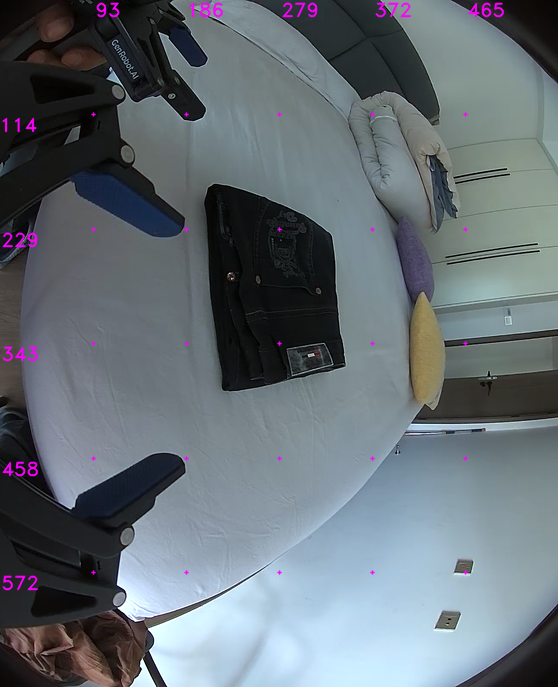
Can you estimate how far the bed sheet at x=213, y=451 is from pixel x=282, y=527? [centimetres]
21.9
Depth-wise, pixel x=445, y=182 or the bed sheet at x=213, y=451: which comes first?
bed sheet at x=213, y=451
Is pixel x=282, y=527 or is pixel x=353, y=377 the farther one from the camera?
pixel x=353, y=377
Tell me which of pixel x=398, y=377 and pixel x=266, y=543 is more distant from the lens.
pixel x=398, y=377
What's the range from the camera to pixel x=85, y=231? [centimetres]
21.2
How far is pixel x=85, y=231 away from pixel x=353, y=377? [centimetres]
58.3
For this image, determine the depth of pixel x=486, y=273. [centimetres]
215.1
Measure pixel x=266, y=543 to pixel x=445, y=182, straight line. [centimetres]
166.7
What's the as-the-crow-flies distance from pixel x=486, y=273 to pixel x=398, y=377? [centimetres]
259.0
